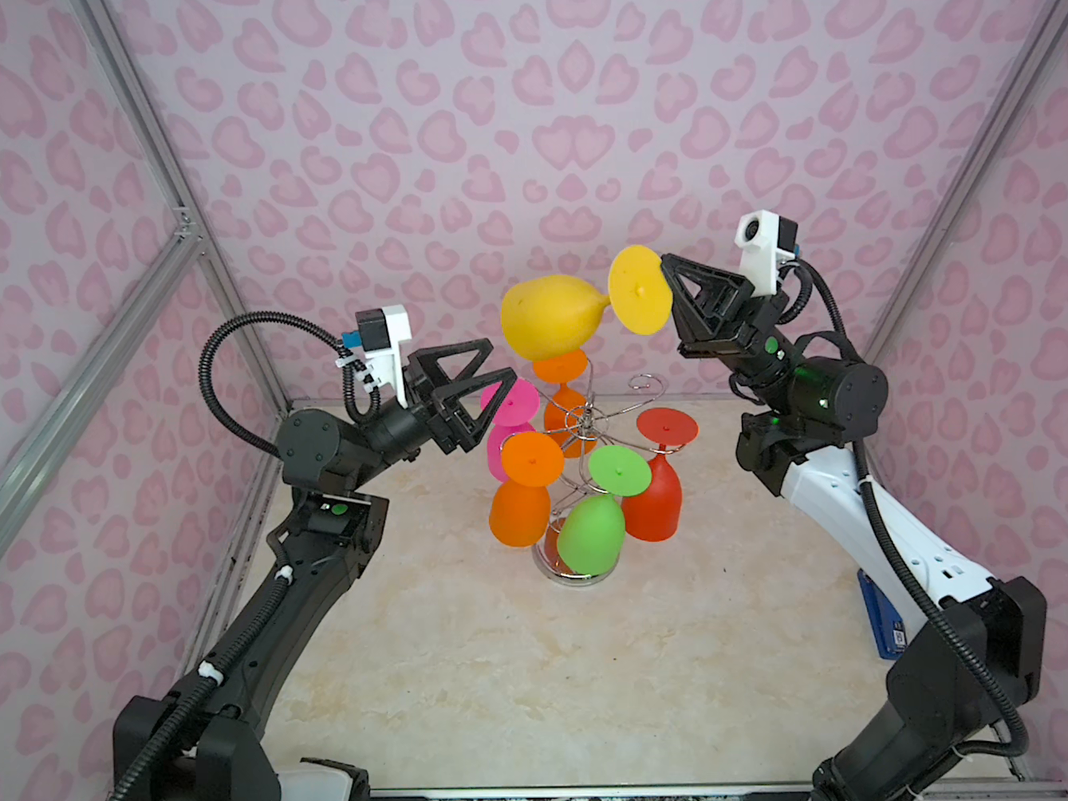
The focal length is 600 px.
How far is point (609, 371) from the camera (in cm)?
121.9
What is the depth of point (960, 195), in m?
0.91
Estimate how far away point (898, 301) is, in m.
1.07
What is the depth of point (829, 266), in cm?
103.7
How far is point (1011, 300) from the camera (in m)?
0.86
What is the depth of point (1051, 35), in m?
0.75
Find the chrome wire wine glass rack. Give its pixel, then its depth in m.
(582, 427), 0.760 m
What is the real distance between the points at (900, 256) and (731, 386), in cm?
68.7
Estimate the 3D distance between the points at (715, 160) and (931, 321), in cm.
48.3
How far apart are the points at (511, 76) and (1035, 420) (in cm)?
86.8
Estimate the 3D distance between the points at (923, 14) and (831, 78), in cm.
11.6
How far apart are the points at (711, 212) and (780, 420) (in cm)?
52.1
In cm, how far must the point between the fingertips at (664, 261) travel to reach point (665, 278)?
1.4
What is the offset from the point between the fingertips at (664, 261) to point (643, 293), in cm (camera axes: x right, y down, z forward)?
-2.0, 3.1, -0.9
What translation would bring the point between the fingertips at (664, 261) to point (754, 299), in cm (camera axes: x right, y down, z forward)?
8.5, 2.9, 1.7
